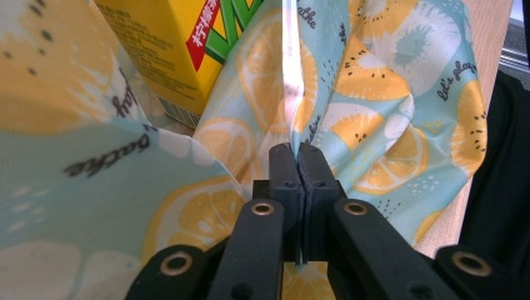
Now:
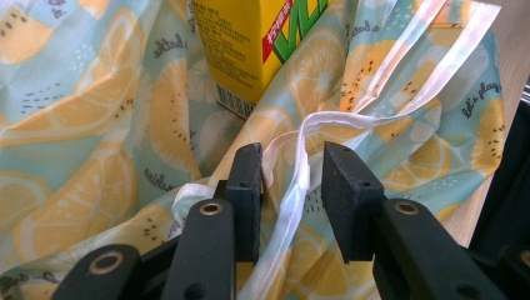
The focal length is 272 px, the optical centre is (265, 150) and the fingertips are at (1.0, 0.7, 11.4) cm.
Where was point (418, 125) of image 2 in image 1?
[391, 119]
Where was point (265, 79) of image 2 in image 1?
[204, 87]
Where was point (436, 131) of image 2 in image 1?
[411, 121]
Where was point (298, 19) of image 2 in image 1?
[233, 9]
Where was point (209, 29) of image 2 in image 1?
[126, 35]
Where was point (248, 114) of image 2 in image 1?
[196, 126]
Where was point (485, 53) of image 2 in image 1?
[456, 27]
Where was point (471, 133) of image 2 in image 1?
[450, 118]
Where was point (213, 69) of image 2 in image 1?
[148, 80]
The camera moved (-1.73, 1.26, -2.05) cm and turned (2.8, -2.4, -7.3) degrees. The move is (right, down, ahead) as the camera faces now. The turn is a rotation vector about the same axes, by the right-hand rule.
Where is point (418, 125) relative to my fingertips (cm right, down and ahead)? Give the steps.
Match in image 1: (391, 119)
Lens distortion: small
Without the rotation = (391, 119) rotated by (-2.8, 2.4, 7.3) degrees = (407, 149)
Parallax in y = 149 - 125 = 24 px
Pixels from centre = 149 - 150 = -1 px
Depth = (focal length * move down - pixels from centre * move ahead) / parallax = (272 * 1.26 - (-1) * (-2.05)) / 24 = (342.72 - 2.05) / 24 = 340.67 / 24 = 14.2 cm
Right of the camera = (x - centre x) * depth / focal length = (418 - 265) * 14.2 / 272 = 8.0 cm
Down from the camera = (y - centre y) * depth / focal length = (125 - 150) * 14.2 / 272 = -1.3 cm
Offset = (right, down, depth) - fingertips = (8.0, -1.3, 14.2) - (1.0, 0.7, 11.4) = (7.0, -2.0, 2.8) cm
Between the fingers? no
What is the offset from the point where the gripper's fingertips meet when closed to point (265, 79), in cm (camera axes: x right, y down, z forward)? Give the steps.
Match in image 1: (204, 87)
Lens distortion: small
Without the rotation = (204, 87) rotated by (-2.8, 2.4, 7.3) degrees = (224, 95)
Parallax in x = 224 - 265 = -41 px
Pixels from centre = 224 - 265 = -41 px
Depth = (focal length * move right - pixels from centre * move ahead) / parallax = (272 * (-1.73) - (-41) * (-2.05)) / (-41) = (-470.56 - 84.05) / (-41) = -554.61 / (-41) = 13.5 cm
Right of the camera = (x - centre x) * depth / focal length = (265 - 265) * 13.5 / 272 = 0.0 cm
Down from the camera = (y - centre y) * depth / focal length = (79 - 150) * 13.5 / 272 = -3.5 cm
Offset = (right, down, depth) - fingertips = (0.0, -3.5, 13.5) - (1.0, 0.7, 11.4) = (-1.0, -4.2, 2.1) cm
Between the fingers? no
